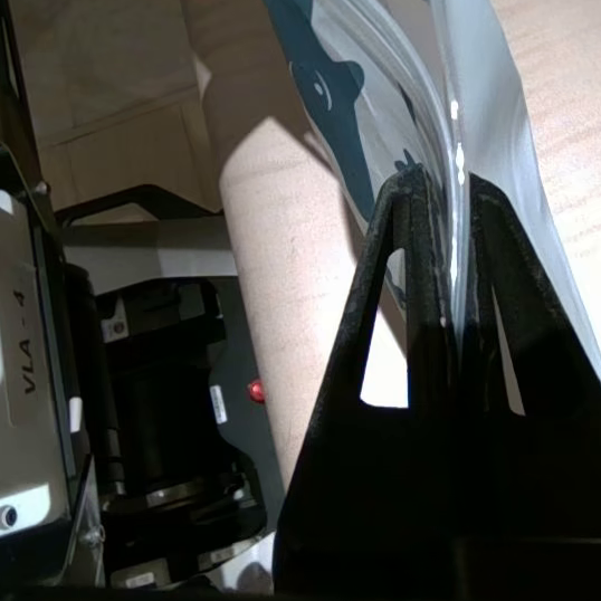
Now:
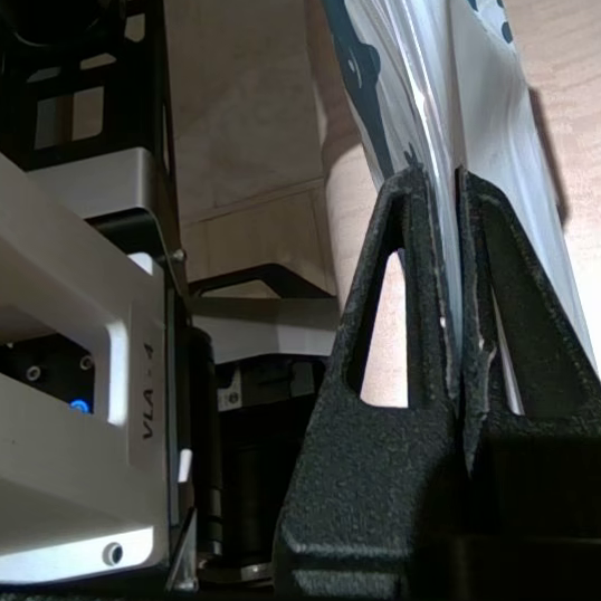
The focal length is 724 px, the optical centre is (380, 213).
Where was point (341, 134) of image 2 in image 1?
[210, 46]
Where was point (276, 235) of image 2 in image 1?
[146, 152]
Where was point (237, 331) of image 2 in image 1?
[114, 259]
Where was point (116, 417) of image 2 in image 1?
out of view
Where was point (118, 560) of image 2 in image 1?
[14, 522]
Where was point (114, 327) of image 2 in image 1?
out of view
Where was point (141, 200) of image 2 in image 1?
out of view
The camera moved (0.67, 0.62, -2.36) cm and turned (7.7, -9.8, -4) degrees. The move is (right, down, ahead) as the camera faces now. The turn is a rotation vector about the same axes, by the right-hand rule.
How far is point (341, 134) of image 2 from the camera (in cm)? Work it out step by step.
In image 1: (210, 46)
Lens distortion: small
Corrected for the turn = (210, 46) rotated by (-7.7, 9.8, 4) degrees = (347, 142)
Disparity in y = 142 - 134 = 8 px, too small to triangulate
Estimated depth ≈ 37.7 cm
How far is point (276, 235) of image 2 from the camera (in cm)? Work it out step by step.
In image 1: (146, 152)
Lens distortion: small
Corrected for the turn = (146, 152) rotated by (-7.7, 9.8, 4) degrees = (279, 239)
Disparity in y = 239 - 235 = 4 px, too small to triangulate
Estimated depth ≈ 128.3 cm
